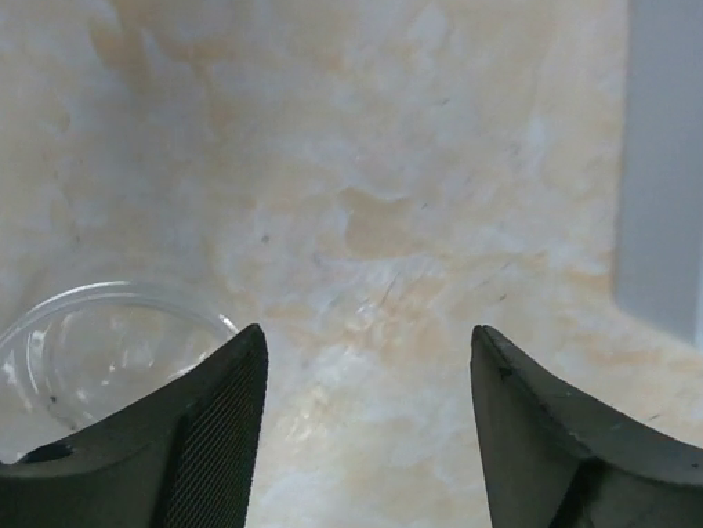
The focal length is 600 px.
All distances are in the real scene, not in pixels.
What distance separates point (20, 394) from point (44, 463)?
0.611 feet

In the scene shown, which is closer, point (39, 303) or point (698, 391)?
point (39, 303)

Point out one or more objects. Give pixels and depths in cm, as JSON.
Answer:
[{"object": "white tray", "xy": [671, 154], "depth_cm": 23.7}]

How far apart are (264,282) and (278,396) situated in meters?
0.050

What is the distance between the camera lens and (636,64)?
250 mm

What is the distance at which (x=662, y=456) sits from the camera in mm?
69

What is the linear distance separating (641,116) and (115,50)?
21.0 centimetres

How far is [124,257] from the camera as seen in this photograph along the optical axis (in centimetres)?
22.2

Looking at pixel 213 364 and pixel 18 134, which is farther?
pixel 18 134

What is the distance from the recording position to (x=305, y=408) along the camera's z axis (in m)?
0.257

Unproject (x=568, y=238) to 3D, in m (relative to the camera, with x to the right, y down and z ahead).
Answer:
(0.099, -0.012, 0.269)

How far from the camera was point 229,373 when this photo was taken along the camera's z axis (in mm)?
108

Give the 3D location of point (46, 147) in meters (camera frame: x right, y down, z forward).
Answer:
(-0.104, -0.040, 0.207)

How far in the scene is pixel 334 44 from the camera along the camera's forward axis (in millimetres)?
222

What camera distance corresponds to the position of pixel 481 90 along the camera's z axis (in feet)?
0.792

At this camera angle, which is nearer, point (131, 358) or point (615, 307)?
point (131, 358)

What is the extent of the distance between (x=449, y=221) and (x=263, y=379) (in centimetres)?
13.5

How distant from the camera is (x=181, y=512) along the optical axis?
0.261ft
